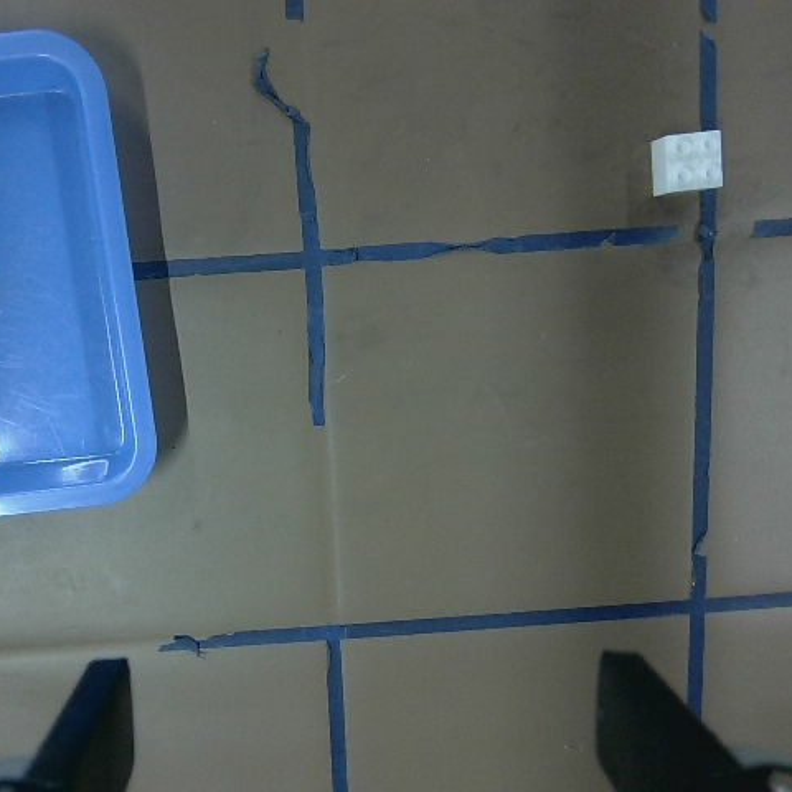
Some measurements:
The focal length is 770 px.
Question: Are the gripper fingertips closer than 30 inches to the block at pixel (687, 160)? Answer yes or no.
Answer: yes

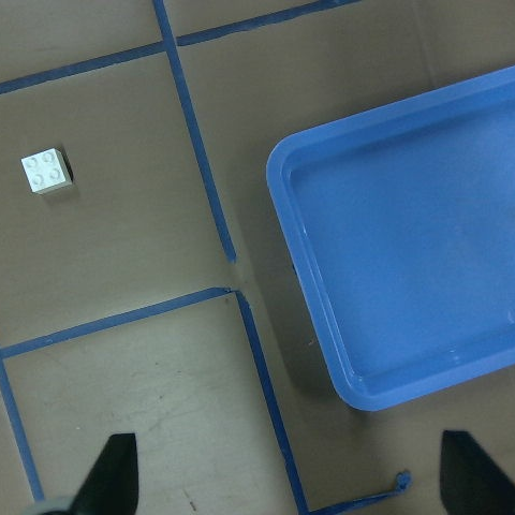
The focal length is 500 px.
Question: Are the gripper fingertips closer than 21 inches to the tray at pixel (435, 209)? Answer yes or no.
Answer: yes

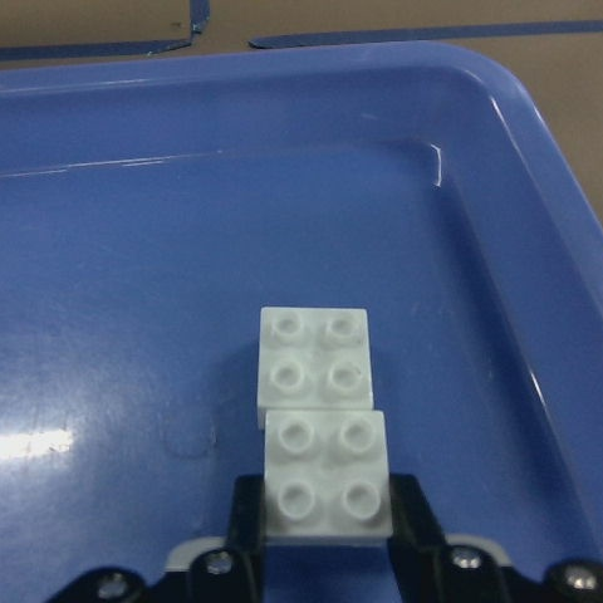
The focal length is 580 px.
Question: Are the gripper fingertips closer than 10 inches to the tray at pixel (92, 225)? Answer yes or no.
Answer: yes

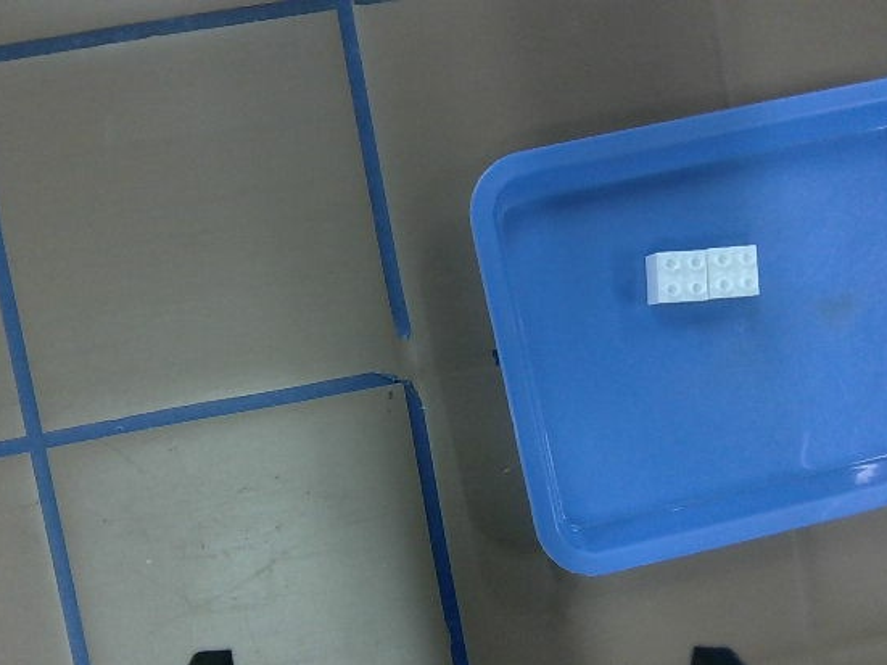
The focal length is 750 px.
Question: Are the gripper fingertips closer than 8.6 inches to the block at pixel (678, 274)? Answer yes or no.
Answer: no

